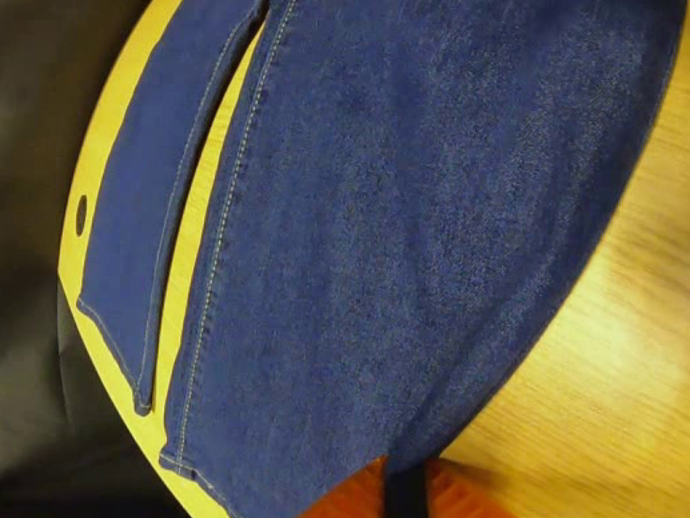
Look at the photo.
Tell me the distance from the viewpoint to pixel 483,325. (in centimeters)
11.9 cm

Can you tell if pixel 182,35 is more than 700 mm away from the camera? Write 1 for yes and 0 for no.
0

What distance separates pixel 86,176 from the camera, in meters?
0.526 m

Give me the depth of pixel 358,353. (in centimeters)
14.8 cm

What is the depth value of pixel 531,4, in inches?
4.3 in

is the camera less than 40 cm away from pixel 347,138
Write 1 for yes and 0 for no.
1

